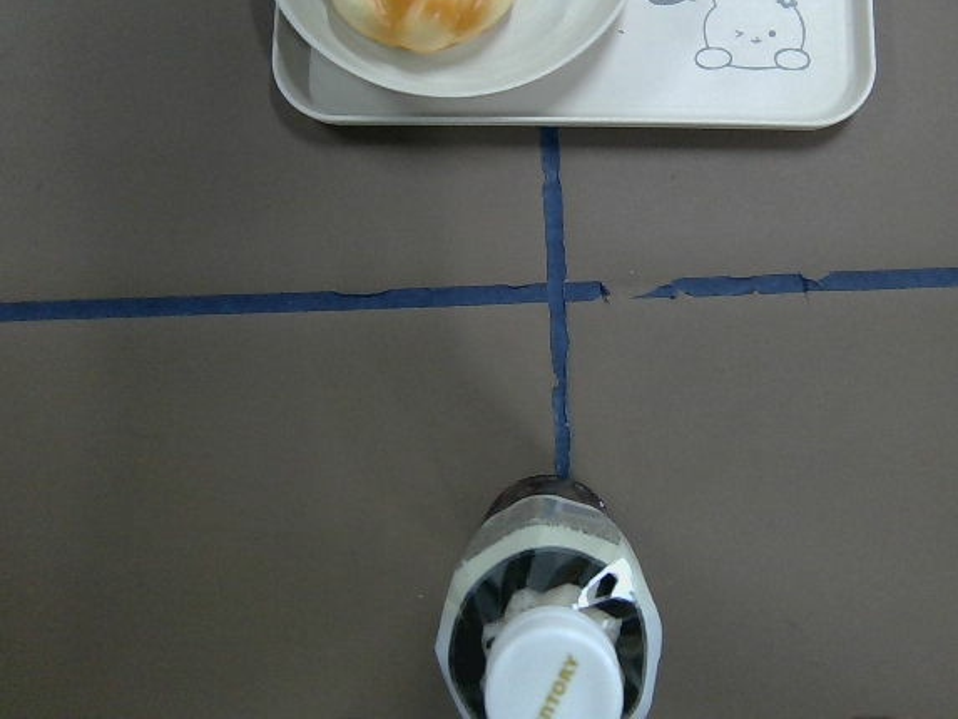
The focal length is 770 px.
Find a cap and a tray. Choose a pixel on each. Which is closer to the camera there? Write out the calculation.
Cap: pixel (552, 664), depth ≈ 16.9 cm
Tray: pixel (689, 57), depth ≈ 40.6 cm
Depths: 16.9 < 40.6
Closer to the camera: cap
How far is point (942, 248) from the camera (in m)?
0.40
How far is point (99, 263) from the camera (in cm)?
39.4
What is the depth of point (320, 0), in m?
0.40
